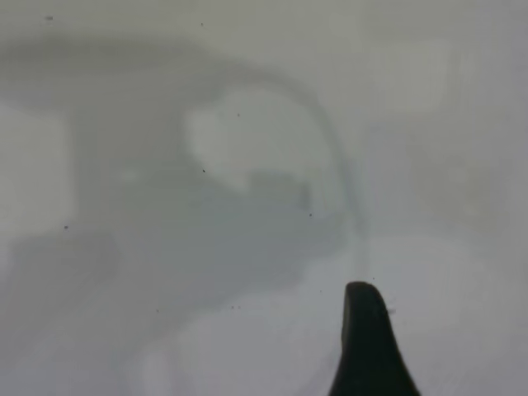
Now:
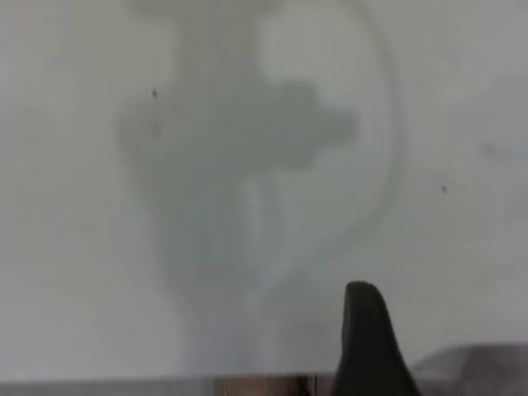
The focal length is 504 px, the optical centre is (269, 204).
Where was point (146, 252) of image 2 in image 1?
out of view
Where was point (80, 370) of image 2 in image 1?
out of view
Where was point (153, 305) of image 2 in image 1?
out of view
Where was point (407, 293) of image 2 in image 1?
out of view
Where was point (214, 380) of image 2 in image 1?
out of view
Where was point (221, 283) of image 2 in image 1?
out of view
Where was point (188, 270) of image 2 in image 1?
out of view
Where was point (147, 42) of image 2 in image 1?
out of view
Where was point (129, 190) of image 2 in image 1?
out of view
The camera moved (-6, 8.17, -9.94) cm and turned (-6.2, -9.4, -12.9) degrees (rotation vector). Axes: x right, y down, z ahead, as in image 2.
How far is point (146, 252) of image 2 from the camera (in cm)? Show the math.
In image 1: out of view, so can't triangulate
Depth ≈ 37.7 cm
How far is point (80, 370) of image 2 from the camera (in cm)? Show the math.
In image 1: out of view, so can't triangulate
Depth ≈ 40.8 cm
